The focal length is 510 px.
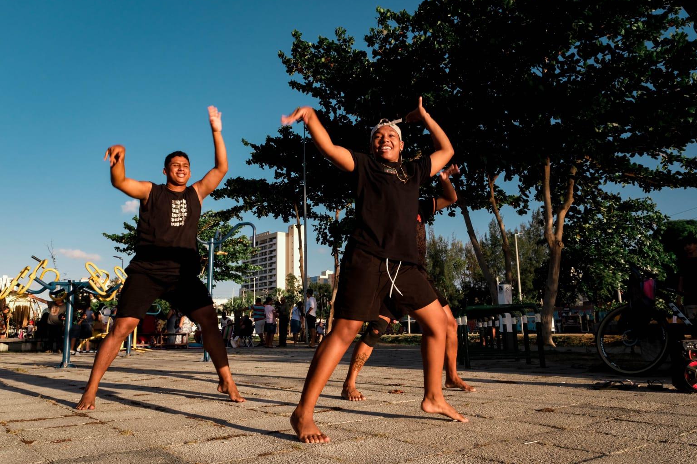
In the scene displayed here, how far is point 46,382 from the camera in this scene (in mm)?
5937

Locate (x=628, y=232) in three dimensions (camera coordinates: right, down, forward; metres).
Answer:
(11.30, 0.00, 20.44)

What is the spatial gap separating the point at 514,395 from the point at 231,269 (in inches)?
1344

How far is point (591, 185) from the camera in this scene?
14789 mm

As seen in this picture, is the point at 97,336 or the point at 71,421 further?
the point at 97,336

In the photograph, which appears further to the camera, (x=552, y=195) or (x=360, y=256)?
(x=552, y=195)

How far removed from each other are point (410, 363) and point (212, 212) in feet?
101

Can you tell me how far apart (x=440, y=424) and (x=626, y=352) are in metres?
4.59

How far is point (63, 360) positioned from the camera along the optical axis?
8424 millimetres

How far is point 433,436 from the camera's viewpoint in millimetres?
2665

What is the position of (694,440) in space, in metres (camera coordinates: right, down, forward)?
(1.70, 1.02, 2.49)

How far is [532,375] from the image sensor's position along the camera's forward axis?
229 inches

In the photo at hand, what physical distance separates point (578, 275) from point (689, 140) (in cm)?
2237

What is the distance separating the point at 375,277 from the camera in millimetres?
2824

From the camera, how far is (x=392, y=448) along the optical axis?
7.92ft

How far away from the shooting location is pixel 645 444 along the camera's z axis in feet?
8.03

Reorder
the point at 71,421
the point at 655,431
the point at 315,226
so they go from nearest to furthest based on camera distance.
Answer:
the point at 655,431, the point at 71,421, the point at 315,226

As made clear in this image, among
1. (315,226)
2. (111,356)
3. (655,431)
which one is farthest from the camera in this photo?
(315,226)

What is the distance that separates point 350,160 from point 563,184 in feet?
42.6

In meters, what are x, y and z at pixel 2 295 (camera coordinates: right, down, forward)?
(-8.19, 1.51, 11.97)

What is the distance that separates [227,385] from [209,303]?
0.68 meters

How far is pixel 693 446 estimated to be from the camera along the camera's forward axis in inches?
93.0

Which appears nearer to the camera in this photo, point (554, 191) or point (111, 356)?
point (111, 356)
